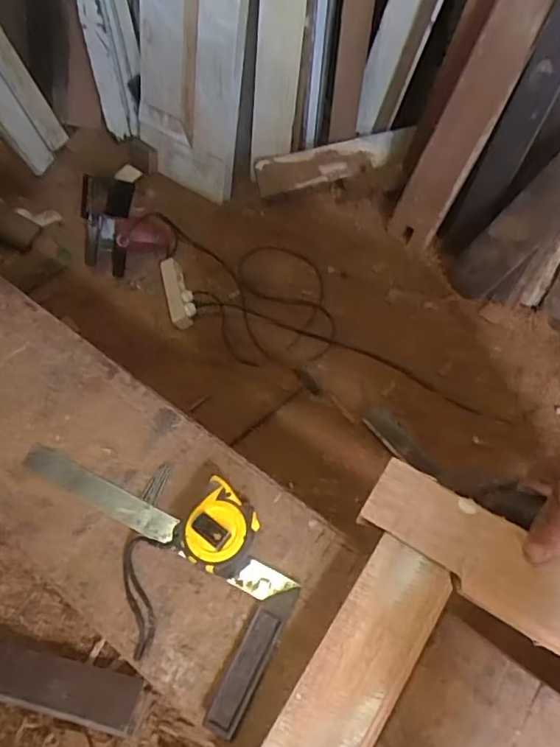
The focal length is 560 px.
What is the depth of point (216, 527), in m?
0.49
